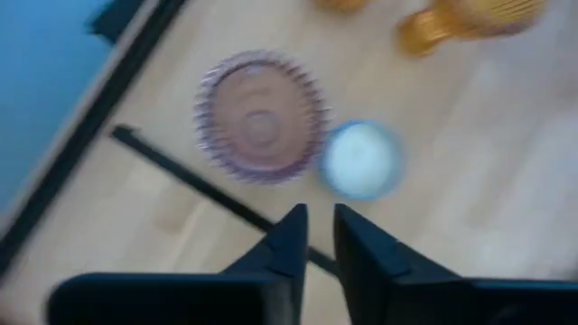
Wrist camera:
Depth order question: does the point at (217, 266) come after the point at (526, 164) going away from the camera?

No.

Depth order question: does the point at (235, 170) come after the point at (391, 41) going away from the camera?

No.

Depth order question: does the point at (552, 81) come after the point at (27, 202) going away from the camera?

Yes.

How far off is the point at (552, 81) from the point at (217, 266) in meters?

Approximately 0.575 meters.

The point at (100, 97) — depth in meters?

Approximately 0.343 meters.

